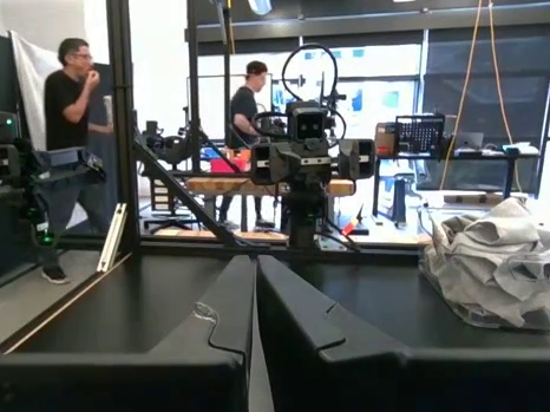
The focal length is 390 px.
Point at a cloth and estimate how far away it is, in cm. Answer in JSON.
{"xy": [505, 266], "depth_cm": 47.6}
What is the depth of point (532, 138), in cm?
414.4
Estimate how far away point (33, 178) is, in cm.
77.0
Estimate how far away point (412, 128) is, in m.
3.564
